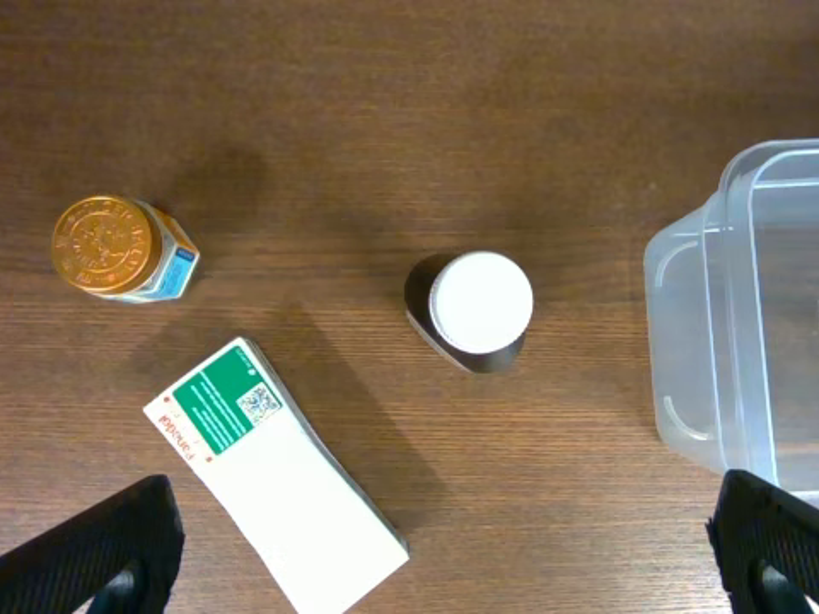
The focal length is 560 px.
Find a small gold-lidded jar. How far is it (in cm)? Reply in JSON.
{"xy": [127, 256], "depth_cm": 21.4}
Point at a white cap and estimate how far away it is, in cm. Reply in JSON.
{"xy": [482, 295], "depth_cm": 15.9}
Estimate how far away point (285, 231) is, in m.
0.271
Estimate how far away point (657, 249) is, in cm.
28.1
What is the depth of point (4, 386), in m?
0.256
